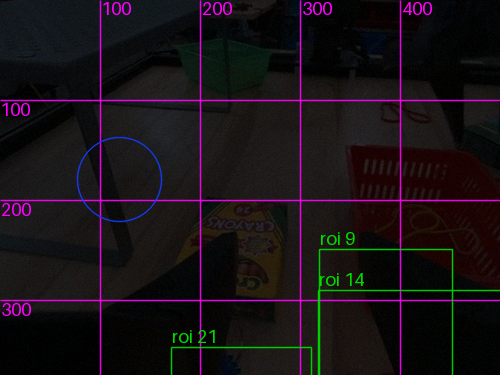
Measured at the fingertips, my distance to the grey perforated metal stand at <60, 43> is 21.2cm.
